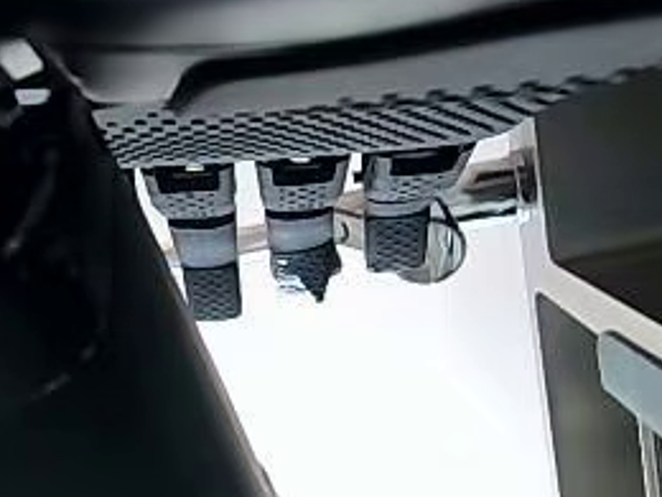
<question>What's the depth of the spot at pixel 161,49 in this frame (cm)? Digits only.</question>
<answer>5.7</answer>
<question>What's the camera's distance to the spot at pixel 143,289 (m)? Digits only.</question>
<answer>0.060</answer>
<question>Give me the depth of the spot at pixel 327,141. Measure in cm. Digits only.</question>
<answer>9.4</answer>
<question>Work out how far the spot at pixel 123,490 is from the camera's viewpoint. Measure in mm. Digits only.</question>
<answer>60</answer>
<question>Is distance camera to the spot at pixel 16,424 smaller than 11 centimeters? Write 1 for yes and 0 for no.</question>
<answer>1</answer>
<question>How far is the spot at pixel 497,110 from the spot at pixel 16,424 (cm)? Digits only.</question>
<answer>5.5</answer>
